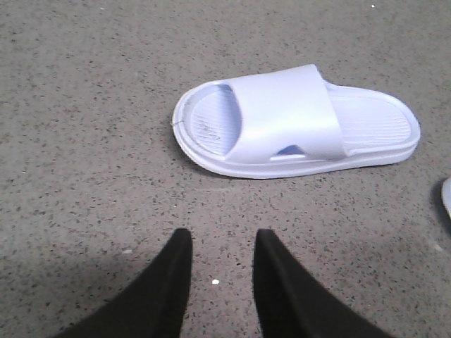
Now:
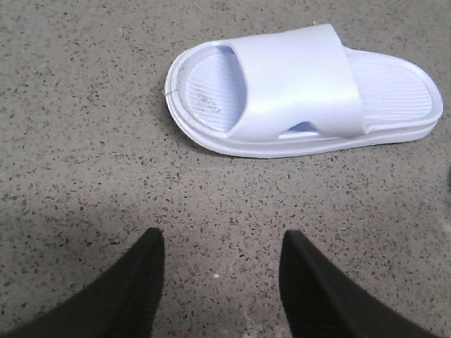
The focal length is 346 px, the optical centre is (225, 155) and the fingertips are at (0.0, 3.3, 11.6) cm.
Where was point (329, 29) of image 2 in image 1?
[313, 68]
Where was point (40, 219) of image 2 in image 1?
[64, 231]
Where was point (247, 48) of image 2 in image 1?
[242, 86]
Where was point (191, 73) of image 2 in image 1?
[195, 107]
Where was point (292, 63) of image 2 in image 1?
[281, 97]
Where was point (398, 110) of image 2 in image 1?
[379, 136]
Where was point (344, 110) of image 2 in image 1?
[326, 134]
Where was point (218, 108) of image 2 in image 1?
[218, 135]
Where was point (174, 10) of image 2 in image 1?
[182, 57]
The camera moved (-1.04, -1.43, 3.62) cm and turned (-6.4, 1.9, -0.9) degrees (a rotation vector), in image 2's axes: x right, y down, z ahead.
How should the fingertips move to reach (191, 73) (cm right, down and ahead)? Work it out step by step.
In image 1: (195, 107)
Lens distortion: small
With the camera's turn undone = (195, 107) rotated by (6.4, -1.9, 0.9) degrees = (184, 66)
Parallax in x = 184 - 191 = -7 px, too small to triangulate
Depth ≈ 24.4 cm
Right of the camera = (x - centre x) * depth / focal length = (191 - 225) * 24.4 / 346 = -2.4 cm
Down from the camera = (y - centre y) * depth / focal length = (73 - 155) * 24.4 / 346 = -5.8 cm
Offset = (right, down, depth) - fingertips = (-2.4, -5.8, 24.4) - (0.0, 3.3, 11.6) = (-2.4, -9.1, 12.8) cm
Between the fingers? no
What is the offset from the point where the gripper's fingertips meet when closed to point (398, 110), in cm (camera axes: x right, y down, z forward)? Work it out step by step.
In image 1: (379, 136)
Lens distortion: small
With the camera's turn undone = (379, 136) rotated by (6.4, -1.9, 0.9) degrees = (368, 100)
Parallax in x = 368 - 398 = -30 px
Pixels from centre = 368 - 225 = 143 px
Depth = (focal length * move right - pixels from centre * move ahead) / parallax = (346 * (-1.04) - 143 * 3.62) / (-30) = (-359.84 - 517.66) / (-30) = -877.5 / (-30) = 29.2 cm
Right of the camera ≈ 14.4 cm
Down from the camera ≈ -3.7 cm
Offset = (right, down, depth) - fingertips = (14.4, -3.7, 29.2) - (0.0, 3.3, 11.6) = (14.4, -7.0, 17.6) cm
Between the fingers? no
